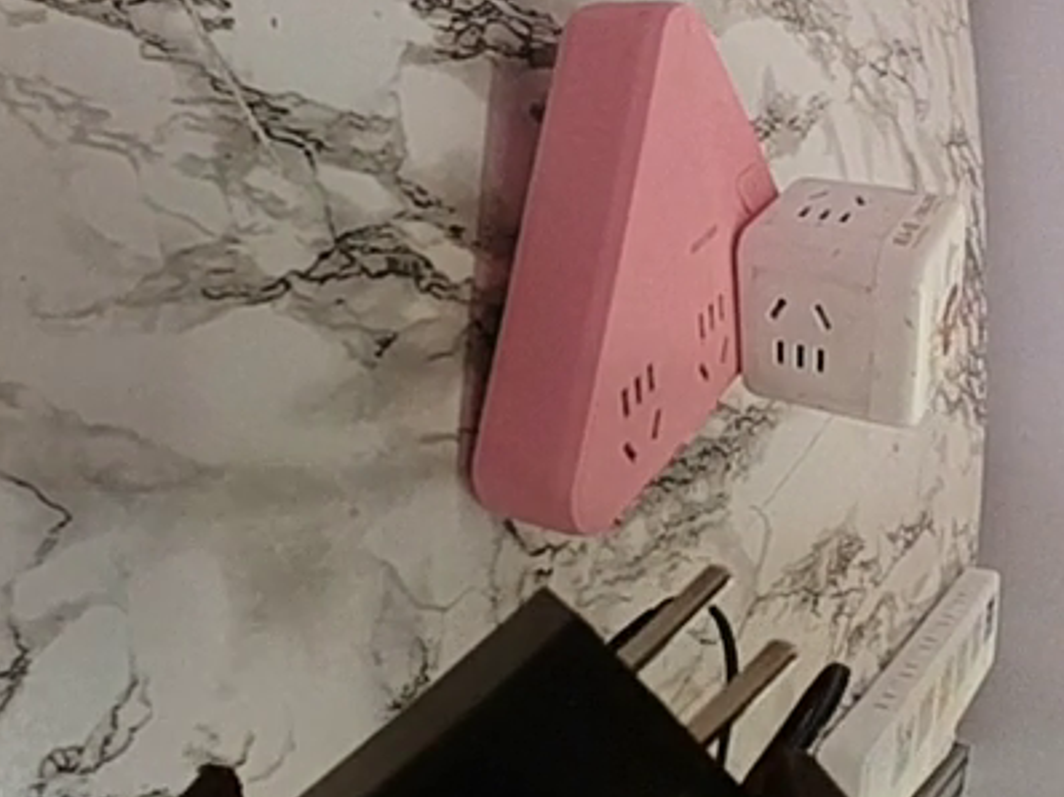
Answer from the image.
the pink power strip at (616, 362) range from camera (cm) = 21.0
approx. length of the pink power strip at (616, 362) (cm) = 13.2
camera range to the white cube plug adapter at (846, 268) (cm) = 22.9
